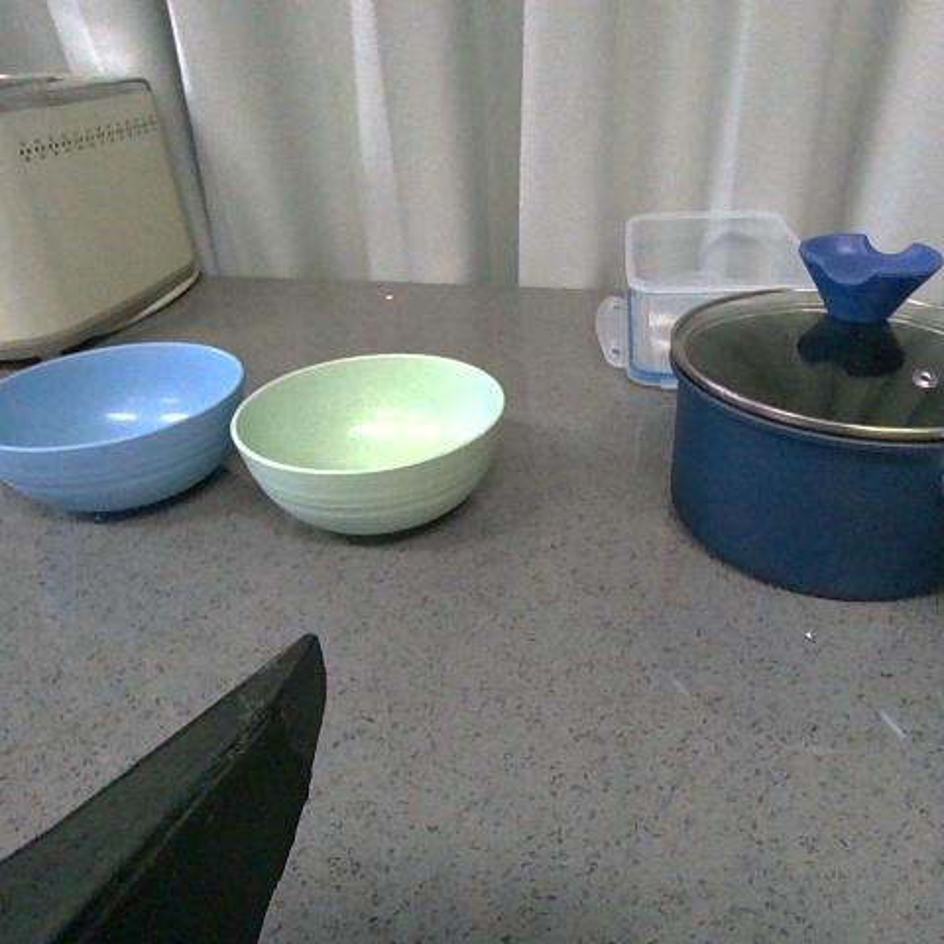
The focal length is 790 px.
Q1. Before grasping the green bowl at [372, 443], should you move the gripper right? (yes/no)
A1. no

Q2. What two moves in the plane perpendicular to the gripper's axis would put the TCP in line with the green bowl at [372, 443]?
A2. Shift 0.119 m left and 0.134 m down.

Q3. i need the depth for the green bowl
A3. About 0.443 m from the camera.

